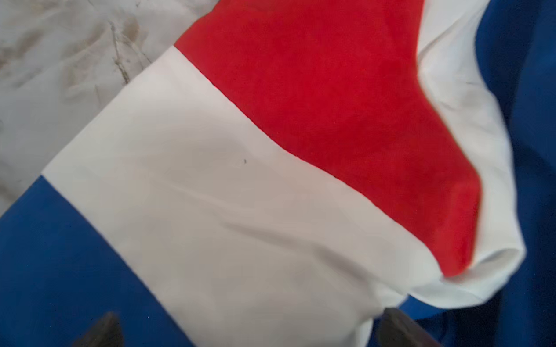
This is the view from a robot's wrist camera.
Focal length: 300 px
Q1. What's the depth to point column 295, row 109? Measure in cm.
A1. ~14.2 cm

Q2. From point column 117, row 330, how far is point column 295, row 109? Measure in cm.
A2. ~10.8 cm

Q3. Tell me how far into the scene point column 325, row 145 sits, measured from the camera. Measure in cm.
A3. ~13.8 cm

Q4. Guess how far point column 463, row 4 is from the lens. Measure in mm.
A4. ~153 mm

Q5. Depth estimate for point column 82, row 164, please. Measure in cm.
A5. ~13.0 cm

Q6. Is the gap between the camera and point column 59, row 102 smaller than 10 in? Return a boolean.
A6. true

